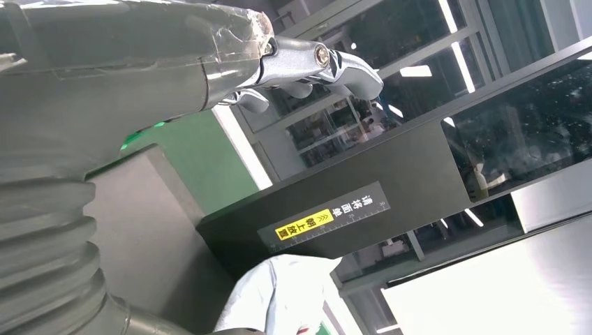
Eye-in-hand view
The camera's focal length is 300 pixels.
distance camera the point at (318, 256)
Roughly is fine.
19in

